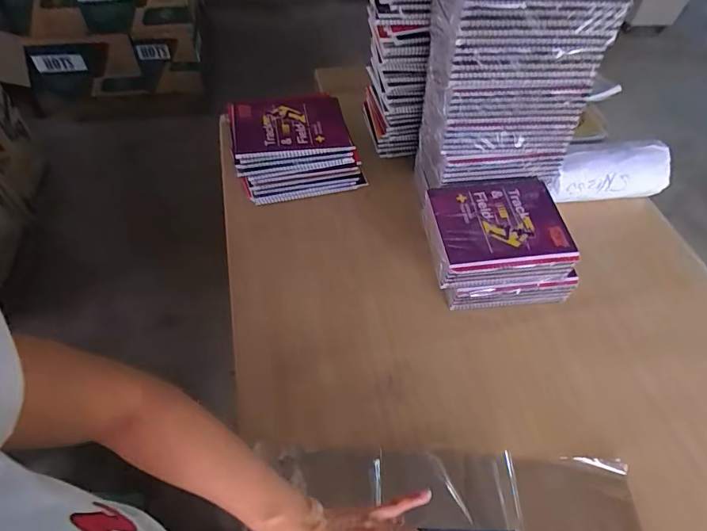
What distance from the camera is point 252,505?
1.337ft

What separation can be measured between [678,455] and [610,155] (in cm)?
53.0

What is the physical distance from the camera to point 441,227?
27.12 inches

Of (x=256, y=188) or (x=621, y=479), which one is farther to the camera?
(x=256, y=188)

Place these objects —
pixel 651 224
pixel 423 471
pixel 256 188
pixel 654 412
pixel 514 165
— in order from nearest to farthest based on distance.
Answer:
1. pixel 423 471
2. pixel 654 412
3. pixel 514 165
4. pixel 256 188
5. pixel 651 224

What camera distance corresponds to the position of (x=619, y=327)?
0.67 m

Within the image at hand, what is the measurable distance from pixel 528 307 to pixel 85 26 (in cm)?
235.6

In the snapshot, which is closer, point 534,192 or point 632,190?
point 534,192

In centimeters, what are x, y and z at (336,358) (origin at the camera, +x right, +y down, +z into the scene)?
(-2.5, 14.1, 66.7)

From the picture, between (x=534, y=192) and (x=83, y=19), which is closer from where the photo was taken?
(x=534, y=192)

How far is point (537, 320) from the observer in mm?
706

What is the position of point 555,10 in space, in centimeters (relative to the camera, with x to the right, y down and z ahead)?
(24.3, -30.6, 53.1)

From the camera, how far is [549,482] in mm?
574

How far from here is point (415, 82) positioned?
824 millimetres

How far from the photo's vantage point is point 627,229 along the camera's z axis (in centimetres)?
90.7

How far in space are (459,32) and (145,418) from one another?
1.800 ft

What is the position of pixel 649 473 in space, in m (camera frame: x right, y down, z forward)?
(0.389, 0.273, 0.578)

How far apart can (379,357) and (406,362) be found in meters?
0.04

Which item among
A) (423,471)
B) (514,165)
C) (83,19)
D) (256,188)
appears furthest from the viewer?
(83,19)

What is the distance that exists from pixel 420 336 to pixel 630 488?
0.34 m

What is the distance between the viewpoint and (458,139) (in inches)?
26.29

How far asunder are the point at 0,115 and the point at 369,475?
6.113 feet

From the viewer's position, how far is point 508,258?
0.65m
